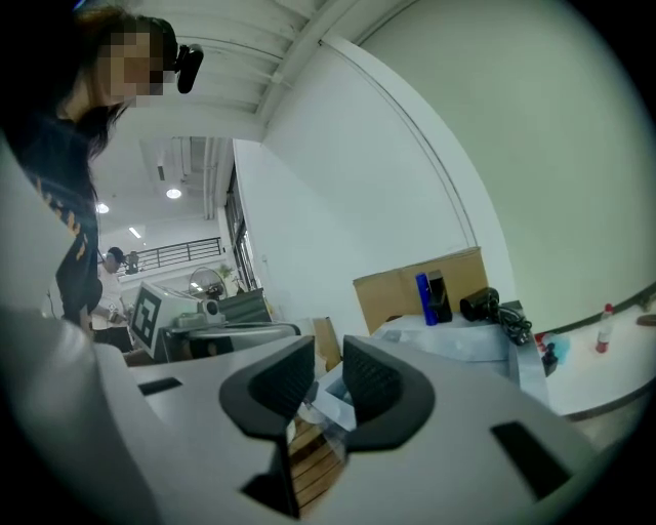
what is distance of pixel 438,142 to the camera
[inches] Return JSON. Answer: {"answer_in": 15.1}
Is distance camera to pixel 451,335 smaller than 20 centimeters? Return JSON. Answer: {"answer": false}
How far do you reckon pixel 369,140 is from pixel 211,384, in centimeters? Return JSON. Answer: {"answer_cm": 84.7}
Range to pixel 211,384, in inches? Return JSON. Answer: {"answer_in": 1.5}
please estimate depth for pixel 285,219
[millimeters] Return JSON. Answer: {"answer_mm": 1272}
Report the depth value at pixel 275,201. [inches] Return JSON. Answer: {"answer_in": 53.3}
